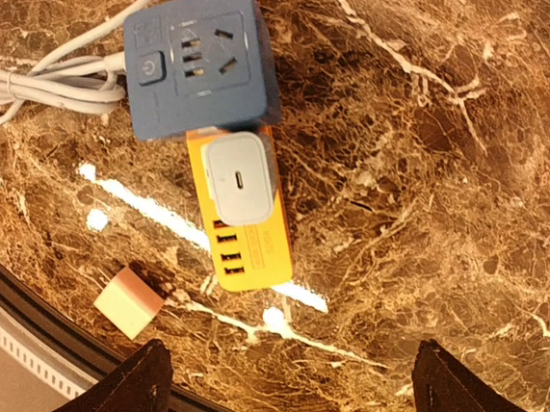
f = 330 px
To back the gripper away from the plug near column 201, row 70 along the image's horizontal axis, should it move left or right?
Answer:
right
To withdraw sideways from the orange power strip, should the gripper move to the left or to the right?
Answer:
right
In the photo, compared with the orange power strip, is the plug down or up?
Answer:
up
